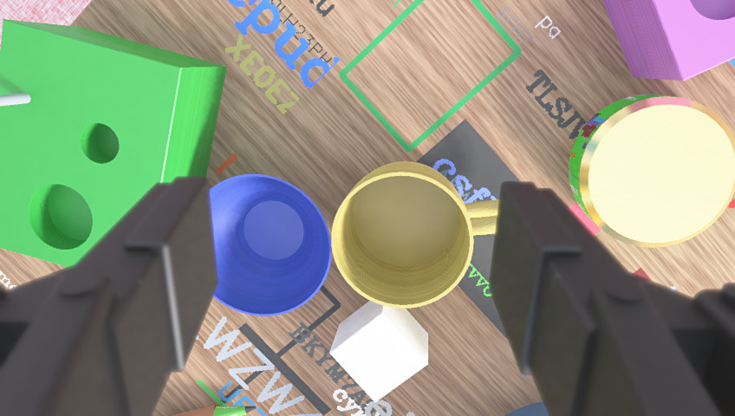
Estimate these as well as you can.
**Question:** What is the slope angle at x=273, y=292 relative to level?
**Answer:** approx. 57°

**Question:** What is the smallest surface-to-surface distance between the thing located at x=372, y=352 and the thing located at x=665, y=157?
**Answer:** approx. 127 millimetres

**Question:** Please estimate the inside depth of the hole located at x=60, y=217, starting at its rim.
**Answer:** approx. 18 millimetres

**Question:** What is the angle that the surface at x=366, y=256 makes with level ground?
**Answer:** approx. 83°

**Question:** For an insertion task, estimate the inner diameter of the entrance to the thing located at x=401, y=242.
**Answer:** approx. 73 millimetres

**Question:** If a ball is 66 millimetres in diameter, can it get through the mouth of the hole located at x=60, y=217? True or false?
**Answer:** false

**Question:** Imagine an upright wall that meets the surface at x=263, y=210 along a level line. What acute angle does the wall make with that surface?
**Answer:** approx. 90°

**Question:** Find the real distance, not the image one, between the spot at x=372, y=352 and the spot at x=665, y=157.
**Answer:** approx. 200 millimetres

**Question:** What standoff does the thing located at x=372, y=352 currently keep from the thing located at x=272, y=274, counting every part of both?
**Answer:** approx. 33 millimetres

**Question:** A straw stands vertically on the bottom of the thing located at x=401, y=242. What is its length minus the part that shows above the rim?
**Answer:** approx. 55 millimetres

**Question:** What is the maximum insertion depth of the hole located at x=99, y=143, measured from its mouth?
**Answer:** approx. 17 millimetres

